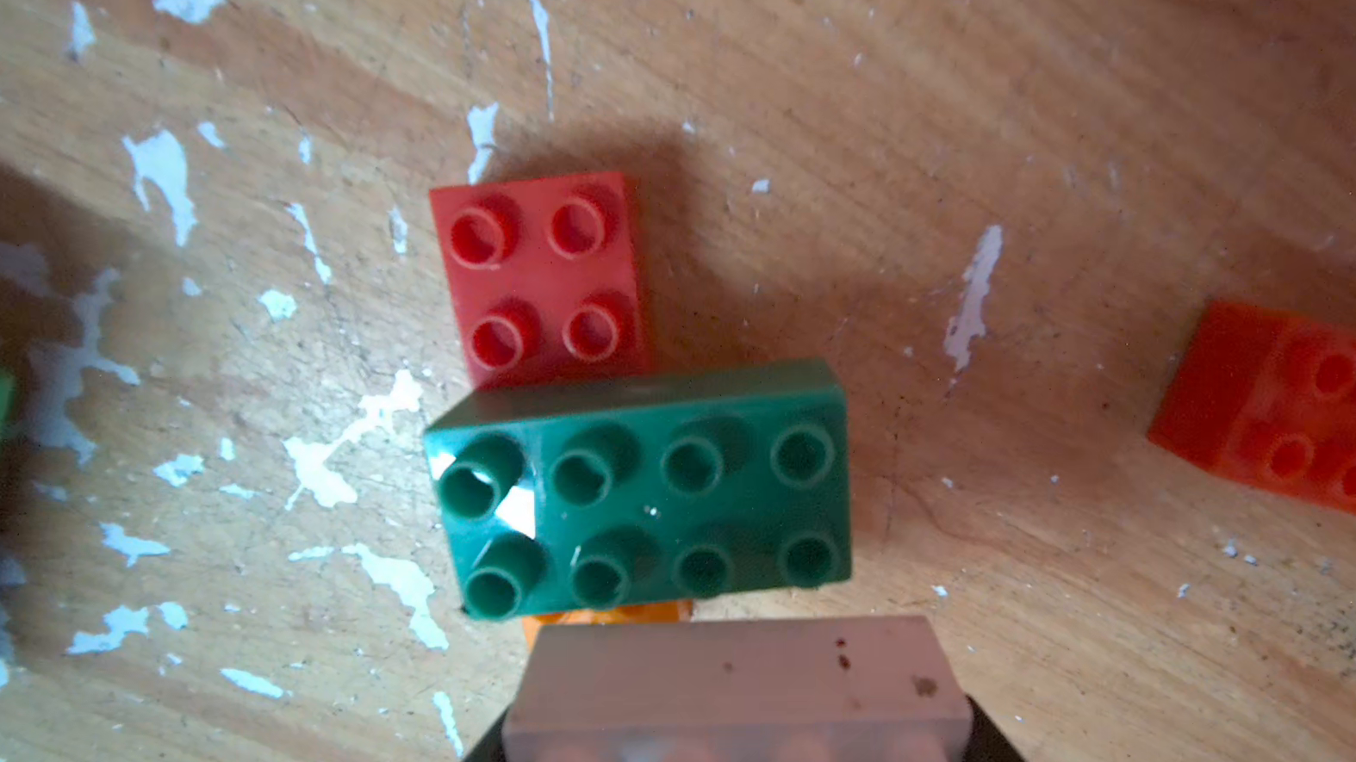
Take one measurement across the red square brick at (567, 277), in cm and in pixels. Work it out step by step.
Actual span ≈ 3.2 cm
Edge pixels: (449, 289), (639, 271)
Span in the image = √((639 − 449)² + (289 − 271)²) = 191 px
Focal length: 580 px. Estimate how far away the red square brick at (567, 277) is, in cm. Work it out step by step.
Depth = focal length × actual span ÷ span in the image = 580 × 3.2 ÷ 191 = 9.7 cm
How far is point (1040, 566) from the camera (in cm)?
14.2
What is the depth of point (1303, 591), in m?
0.148
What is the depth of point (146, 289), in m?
0.116
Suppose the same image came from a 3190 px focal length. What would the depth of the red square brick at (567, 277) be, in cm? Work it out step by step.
Depth = focal length × actual span ÷ span in the image = 3190 × 3.2 ÷ 191 = 53.4 cm
